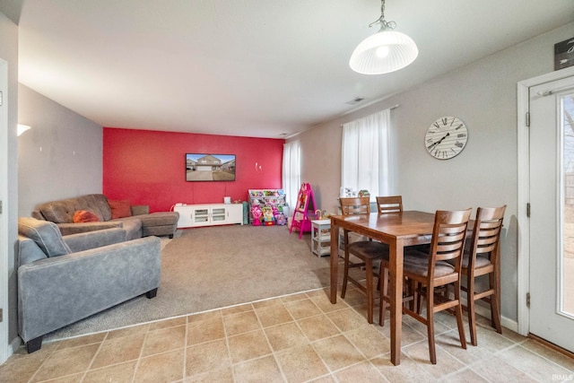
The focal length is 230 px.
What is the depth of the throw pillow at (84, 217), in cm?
330.5
